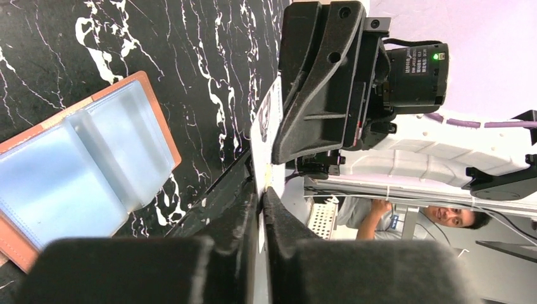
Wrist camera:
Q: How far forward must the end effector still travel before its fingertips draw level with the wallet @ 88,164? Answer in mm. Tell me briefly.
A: 42 millimeters.
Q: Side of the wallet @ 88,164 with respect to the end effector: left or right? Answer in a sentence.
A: That's left.
